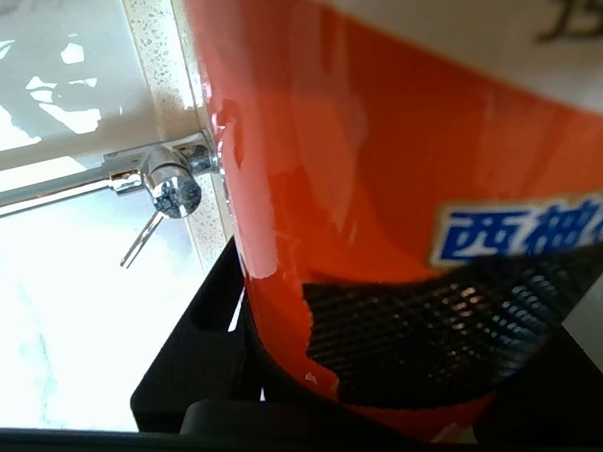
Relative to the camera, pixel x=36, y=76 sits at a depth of 15.6 inches.
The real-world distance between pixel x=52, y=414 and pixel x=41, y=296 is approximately 8.9 inches.
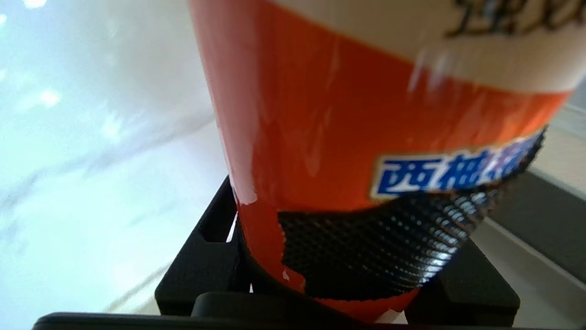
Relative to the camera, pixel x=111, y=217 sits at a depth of 18.3 inches.
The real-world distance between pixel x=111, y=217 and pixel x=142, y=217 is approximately 1.7 inches.
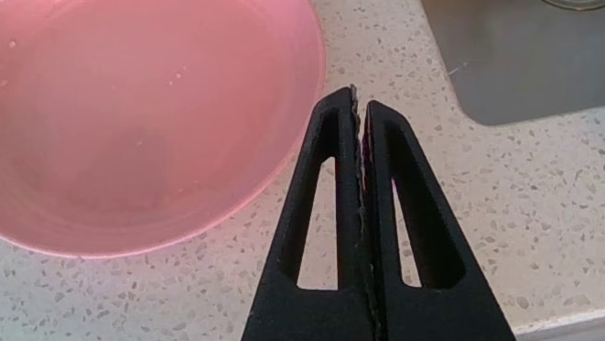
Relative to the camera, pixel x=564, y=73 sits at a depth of 21.8 inches.
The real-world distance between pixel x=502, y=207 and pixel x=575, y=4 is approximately 16.1 inches.
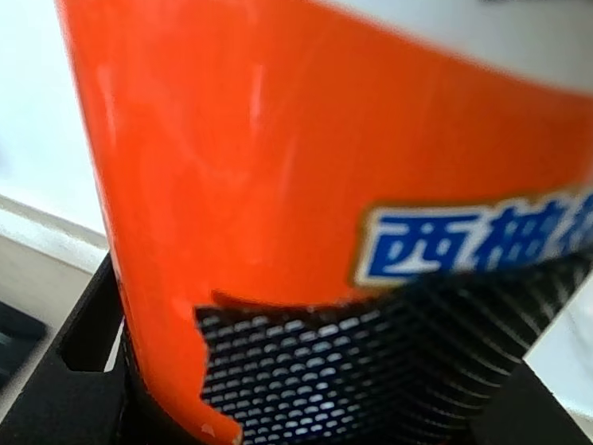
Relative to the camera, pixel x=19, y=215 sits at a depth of 15.6 inches.
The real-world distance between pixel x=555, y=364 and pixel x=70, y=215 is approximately 12.8 inches.
